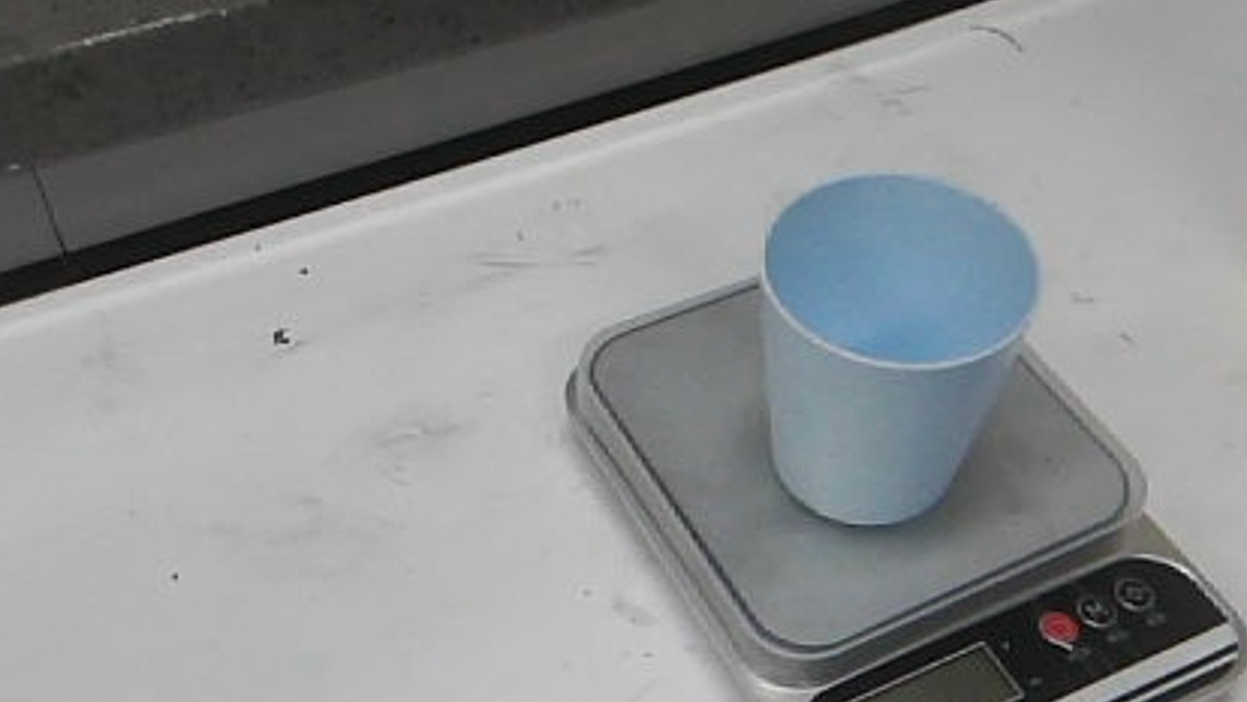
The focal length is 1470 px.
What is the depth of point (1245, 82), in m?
0.656
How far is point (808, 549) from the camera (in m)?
0.439
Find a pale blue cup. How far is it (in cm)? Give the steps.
Location: (902, 278)
Edge pixels: (900, 176), (900, 519)
Size in the image = 519 - 176 = 343 px
True size: about 9.8 cm
Distance from the camera = focal length * true size / size in the image = 1470 * 9.8 / 343 = 42.0 cm
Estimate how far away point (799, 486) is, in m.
0.439
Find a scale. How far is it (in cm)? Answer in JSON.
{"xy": [974, 655], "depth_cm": 43.7}
